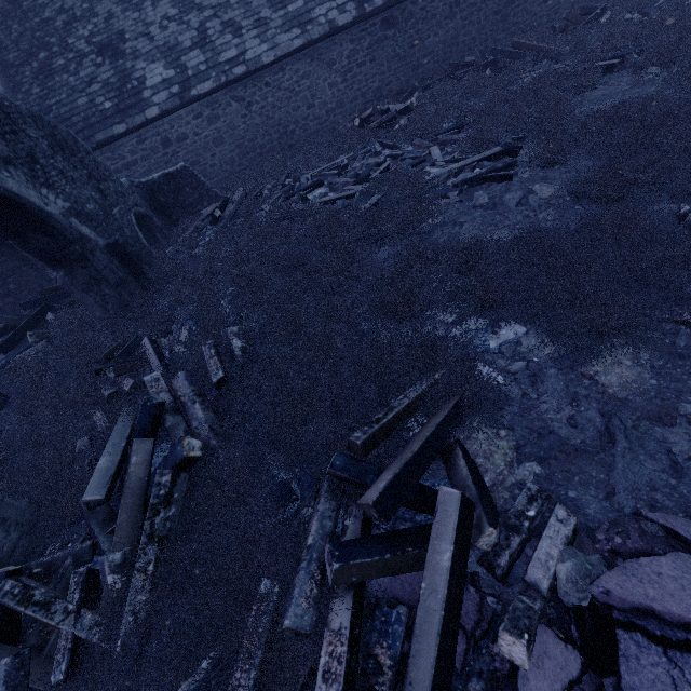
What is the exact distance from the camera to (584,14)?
1139 cm

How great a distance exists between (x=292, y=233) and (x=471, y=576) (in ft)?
22.3

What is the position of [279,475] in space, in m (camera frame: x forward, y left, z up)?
(3.27, 0.63, -1.23)

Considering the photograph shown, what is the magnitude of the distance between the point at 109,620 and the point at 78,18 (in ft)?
55.4

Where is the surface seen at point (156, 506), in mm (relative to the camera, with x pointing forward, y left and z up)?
(3172, 1740, -1482)

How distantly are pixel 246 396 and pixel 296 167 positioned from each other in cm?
1019

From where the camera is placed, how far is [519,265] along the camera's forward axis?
4.22 m

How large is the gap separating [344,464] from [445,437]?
91 cm

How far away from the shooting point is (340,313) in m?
4.73

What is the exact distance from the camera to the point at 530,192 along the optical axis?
566 cm

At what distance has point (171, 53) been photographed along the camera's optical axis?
436 inches

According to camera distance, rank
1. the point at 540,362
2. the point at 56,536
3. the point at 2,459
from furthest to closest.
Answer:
the point at 2,459
the point at 56,536
the point at 540,362

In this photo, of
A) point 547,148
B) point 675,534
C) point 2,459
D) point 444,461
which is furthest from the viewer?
point 547,148

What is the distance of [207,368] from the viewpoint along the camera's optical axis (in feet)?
15.9

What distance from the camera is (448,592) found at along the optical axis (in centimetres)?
217

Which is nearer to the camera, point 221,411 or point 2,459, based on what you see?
point 221,411

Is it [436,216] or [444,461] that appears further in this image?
[436,216]

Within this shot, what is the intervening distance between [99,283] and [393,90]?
38.9 ft

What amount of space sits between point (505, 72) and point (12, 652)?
1523 centimetres

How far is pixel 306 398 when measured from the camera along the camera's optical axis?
3686mm

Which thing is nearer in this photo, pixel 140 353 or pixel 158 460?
pixel 158 460

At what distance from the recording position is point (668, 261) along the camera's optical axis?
3434mm

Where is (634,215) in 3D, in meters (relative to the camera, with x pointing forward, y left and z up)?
(4.12, -3.44, 1.55)
